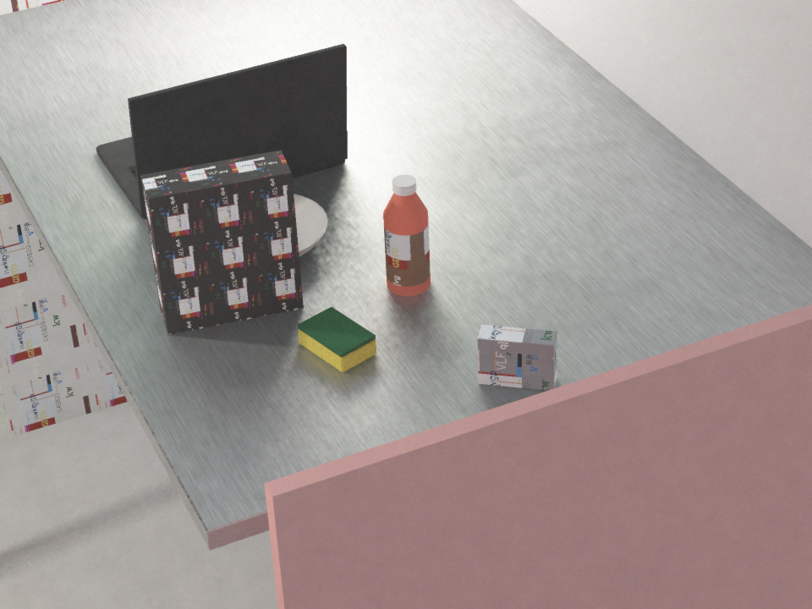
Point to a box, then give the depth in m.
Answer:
(517,357), 2.082 m

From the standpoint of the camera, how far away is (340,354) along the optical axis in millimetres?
2129

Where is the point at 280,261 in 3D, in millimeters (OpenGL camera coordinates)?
(-156, 53, -2208)

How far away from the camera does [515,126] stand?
2615 millimetres

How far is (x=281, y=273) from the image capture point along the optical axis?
87.33 inches

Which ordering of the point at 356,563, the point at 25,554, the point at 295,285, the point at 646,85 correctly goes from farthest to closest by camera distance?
the point at 25,554 → the point at 646,85 → the point at 295,285 → the point at 356,563

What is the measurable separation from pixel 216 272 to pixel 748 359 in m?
0.739

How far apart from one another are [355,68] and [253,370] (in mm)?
775

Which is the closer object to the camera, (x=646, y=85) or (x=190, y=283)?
(x=190, y=283)

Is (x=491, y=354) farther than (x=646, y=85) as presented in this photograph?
No

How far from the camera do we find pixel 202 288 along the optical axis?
219.8 centimetres

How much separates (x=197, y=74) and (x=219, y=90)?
0.437m

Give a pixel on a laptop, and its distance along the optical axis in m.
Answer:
[238,121], 2.409 m

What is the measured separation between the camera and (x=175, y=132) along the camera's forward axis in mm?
2373

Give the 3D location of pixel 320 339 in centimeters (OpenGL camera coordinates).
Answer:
(-10.4, -4.3, -215.3)

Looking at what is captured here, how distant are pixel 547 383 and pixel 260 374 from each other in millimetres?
348

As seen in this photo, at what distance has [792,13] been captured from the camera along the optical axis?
2.220 m

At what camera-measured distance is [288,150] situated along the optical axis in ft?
8.137

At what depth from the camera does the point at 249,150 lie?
8.037 ft
